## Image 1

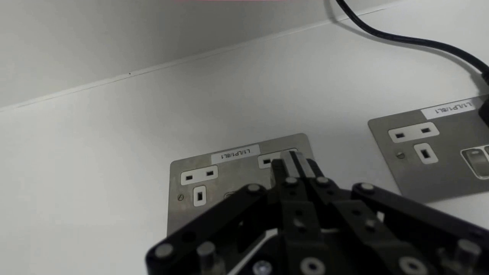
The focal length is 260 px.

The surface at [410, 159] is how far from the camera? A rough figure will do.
Roughly 22 cm.
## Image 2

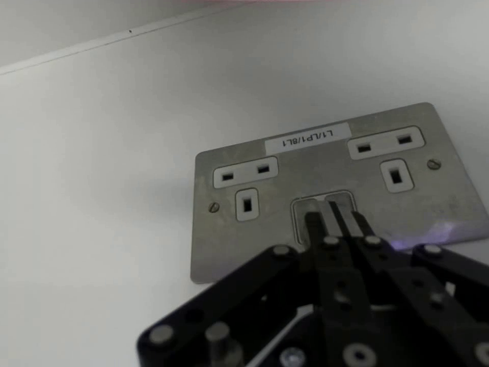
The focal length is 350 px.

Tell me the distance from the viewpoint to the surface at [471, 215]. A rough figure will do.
Roughly 16 cm.
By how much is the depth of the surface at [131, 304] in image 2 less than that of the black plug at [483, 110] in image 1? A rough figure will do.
4 cm.
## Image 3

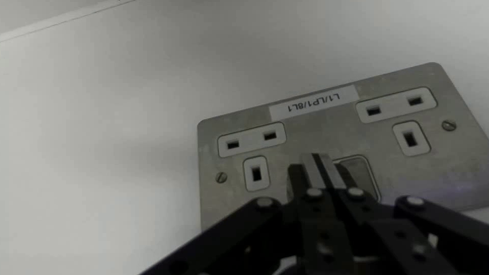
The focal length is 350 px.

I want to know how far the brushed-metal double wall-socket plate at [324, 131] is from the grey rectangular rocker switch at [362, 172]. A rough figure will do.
Roughly 3 cm.
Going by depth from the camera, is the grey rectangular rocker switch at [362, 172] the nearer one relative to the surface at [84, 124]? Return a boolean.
True
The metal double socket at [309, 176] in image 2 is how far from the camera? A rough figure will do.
Roughly 19 cm.
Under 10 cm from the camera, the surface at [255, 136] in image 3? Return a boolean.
False
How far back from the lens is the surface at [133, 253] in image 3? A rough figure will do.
Roughly 18 cm.
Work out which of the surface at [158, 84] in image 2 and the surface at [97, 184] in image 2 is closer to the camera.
The surface at [97, 184] in image 2.
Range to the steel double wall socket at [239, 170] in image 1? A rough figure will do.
Roughly 26 cm.
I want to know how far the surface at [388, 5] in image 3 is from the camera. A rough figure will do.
Roughly 23 cm.
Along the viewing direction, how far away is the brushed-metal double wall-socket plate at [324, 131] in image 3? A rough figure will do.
Roughly 19 cm.
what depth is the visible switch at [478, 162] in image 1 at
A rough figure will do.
Roughly 21 cm.
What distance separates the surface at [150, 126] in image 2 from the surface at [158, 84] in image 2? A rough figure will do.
Roughly 5 cm.
